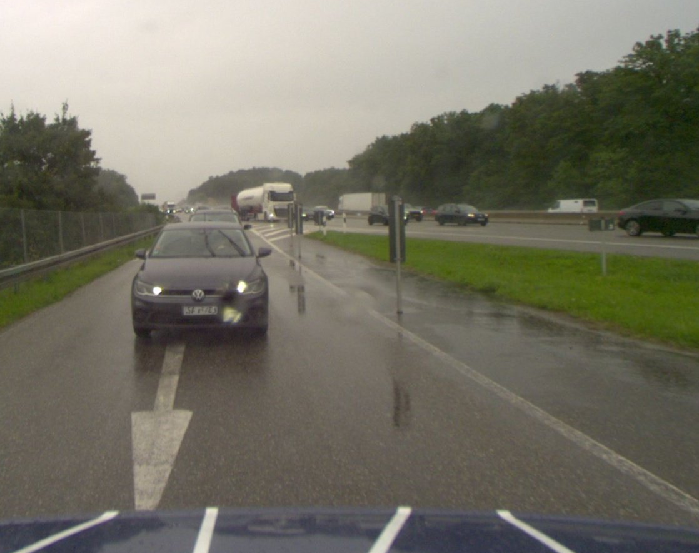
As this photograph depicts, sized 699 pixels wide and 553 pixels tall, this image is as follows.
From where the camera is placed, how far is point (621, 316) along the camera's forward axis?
29.7ft

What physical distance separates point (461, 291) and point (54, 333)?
7.60m

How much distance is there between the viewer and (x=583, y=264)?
14682mm

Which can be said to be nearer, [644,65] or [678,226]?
[678,226]

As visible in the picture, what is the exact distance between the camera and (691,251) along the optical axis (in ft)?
57.1

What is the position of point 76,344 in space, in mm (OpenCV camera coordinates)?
(-3667, 942, 7085)

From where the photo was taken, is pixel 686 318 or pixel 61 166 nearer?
pixel 686 318

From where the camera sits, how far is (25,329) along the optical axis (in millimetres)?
7890

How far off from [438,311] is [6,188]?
19.9 meters

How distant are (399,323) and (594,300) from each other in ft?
12.0

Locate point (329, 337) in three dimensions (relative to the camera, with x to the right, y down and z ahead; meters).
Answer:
(-0.37, 0.80, 7.83)

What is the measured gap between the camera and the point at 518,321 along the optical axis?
9.36m

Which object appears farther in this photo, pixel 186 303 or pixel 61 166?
pixel 61 166

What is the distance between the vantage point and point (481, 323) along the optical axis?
8968 millimetres

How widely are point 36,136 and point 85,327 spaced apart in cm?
1774

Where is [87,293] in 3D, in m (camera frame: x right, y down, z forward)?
(-5.81, 0.41, 11.65)

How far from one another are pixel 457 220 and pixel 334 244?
1973 centimetres

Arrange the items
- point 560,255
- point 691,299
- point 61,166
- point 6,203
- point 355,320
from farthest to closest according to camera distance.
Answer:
1. point 61,166
2. point 6,203
3. point 560,255
4. point 691,299
5. point 355,320

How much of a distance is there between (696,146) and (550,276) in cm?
8517

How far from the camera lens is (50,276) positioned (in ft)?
35.9

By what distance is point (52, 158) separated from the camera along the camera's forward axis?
22.5 m

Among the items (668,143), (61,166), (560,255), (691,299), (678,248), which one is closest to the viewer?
(691,299)

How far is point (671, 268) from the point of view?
13.3 meters
